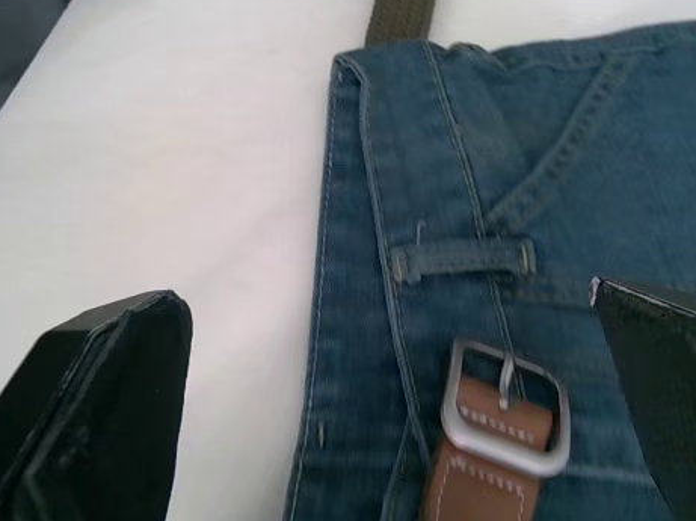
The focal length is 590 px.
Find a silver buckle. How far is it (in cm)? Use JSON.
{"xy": [474, 441], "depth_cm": 12.9}
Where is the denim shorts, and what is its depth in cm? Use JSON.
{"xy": [666, 154], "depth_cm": 20.7}
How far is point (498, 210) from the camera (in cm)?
18.9
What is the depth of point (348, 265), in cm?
18.6
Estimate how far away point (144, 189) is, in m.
0.219
